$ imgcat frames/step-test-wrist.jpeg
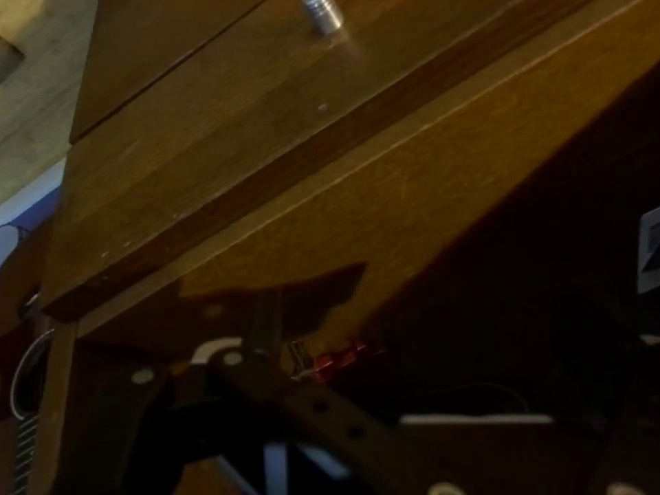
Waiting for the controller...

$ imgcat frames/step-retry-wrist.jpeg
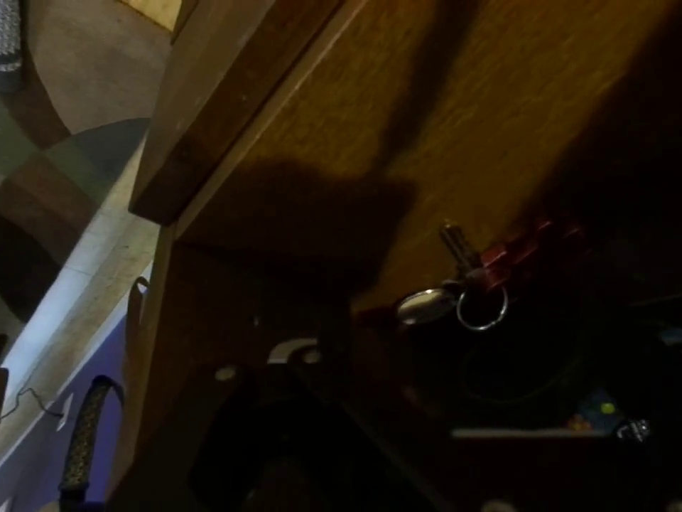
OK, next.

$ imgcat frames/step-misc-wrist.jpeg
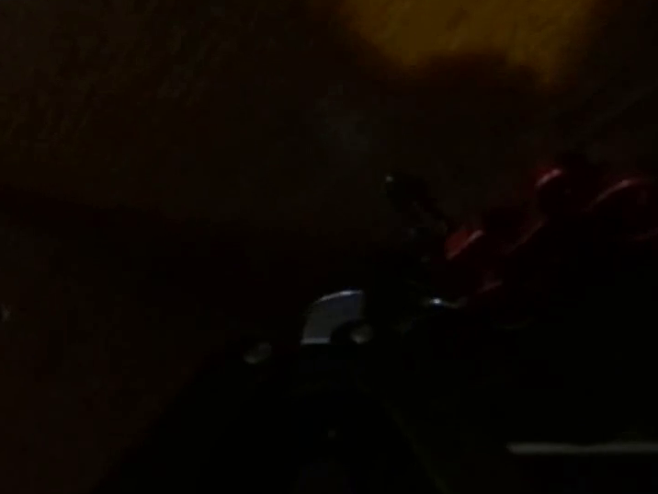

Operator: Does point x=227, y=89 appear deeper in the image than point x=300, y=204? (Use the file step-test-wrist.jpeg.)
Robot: yes
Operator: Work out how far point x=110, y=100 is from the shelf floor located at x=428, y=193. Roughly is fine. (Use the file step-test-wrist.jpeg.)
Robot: 8 inches
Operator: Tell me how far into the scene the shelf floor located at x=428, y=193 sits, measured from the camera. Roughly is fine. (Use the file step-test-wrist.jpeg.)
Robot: It's 8 inches away.
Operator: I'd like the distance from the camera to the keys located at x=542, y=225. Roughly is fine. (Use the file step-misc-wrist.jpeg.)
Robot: It's 6 inches away.
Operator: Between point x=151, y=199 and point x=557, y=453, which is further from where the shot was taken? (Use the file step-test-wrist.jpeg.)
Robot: Point x=151, y=199.
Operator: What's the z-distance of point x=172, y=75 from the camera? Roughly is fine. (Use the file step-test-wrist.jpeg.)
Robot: Looks like 11 inches.
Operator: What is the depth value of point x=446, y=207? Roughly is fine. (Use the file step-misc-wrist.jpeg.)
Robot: Somewhere near 6 inches.
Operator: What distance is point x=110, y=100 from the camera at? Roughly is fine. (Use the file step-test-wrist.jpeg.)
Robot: Roughly 12 inches from the viewpoint.
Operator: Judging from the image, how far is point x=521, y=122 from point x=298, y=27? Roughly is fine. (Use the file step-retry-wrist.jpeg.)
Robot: 3 inches or so.
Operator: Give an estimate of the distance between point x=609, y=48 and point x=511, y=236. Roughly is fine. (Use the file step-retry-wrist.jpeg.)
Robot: The distance is about 3 inches.
